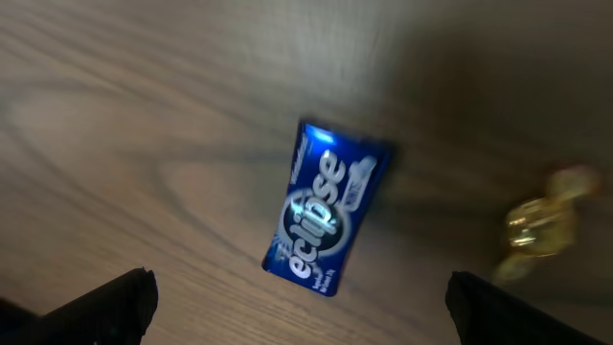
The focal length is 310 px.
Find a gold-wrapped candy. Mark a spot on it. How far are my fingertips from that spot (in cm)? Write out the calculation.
Where the fingertips would meet: pixel (305, 271), depth ≈ 9.9 cm
Gold-wrapped candy: pixel (538, 219), depth ≈ 12.4 cm
Forward = object depth − fingertip depth = 12.4 − 9.9 = 2.5 cm
Right of the fingertips ≈ 9.3 cm
Down from the fingertips ≈ -1.3 cm
Total distance = √(forward² + right² + down²) = √(2.5² + 9.3² + (-1.3)²) = 9.7 cm
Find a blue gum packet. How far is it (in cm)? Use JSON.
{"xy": [328, 219], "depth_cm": 13.2}
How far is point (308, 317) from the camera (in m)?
0.18
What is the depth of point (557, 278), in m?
0.14
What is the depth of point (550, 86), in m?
0.12
